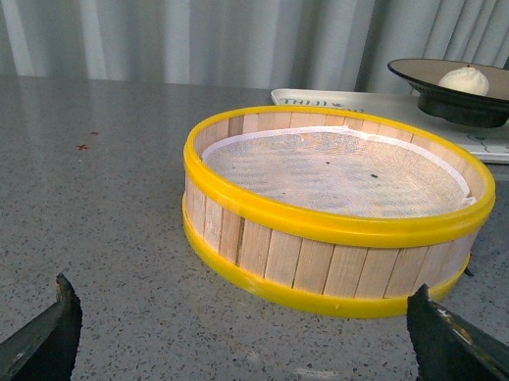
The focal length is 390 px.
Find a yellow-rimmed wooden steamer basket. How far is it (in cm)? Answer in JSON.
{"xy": [311, 260], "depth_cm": 21.6}
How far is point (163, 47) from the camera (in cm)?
70.7
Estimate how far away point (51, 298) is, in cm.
23.8
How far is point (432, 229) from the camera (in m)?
0.206
